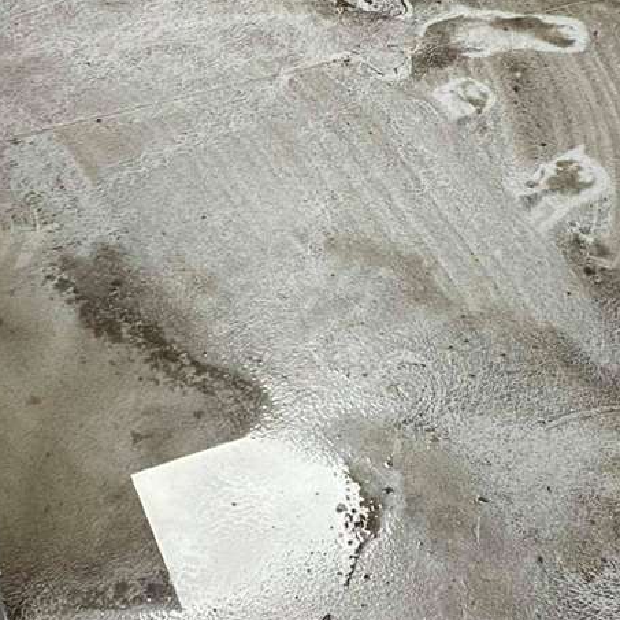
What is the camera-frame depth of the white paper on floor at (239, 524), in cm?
211.7
